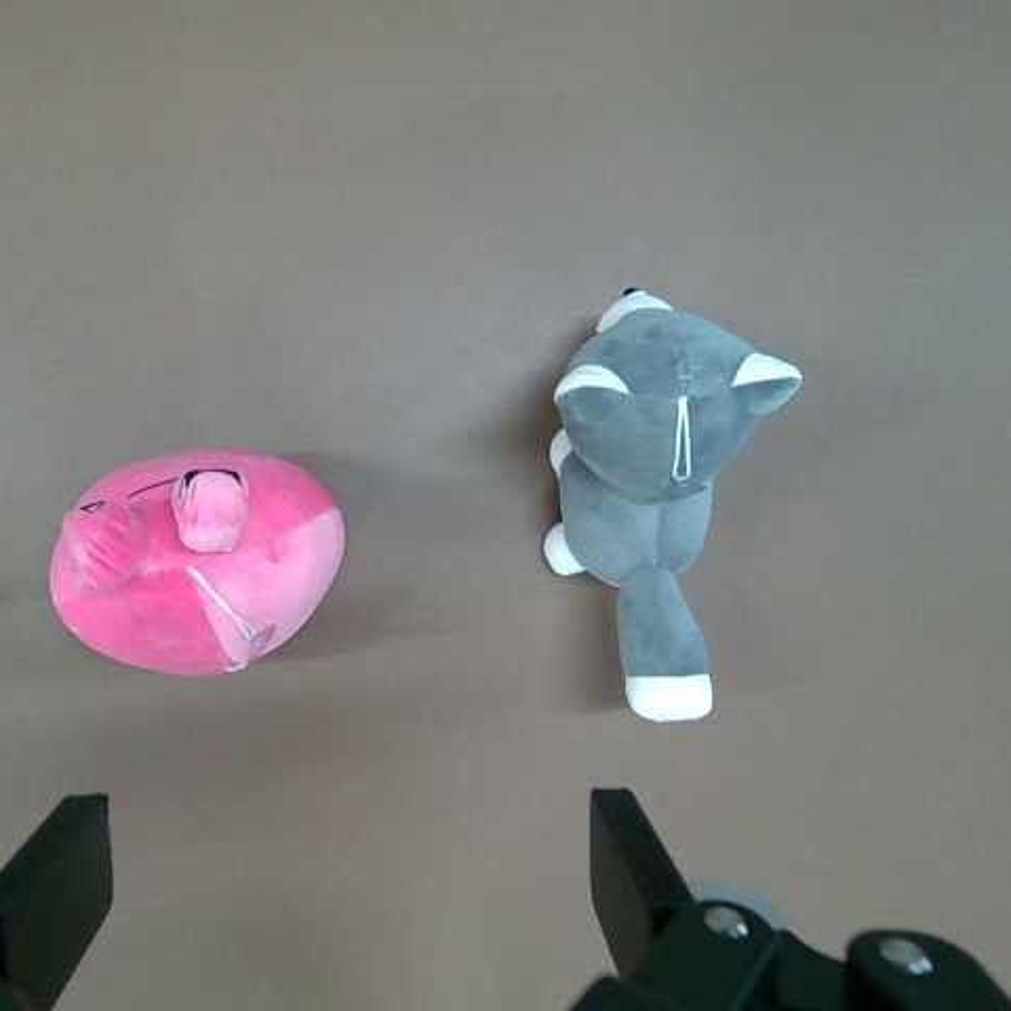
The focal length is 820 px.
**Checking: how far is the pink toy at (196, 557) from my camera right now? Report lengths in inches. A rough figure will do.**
18 in

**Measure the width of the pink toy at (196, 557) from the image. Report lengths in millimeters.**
178 mm

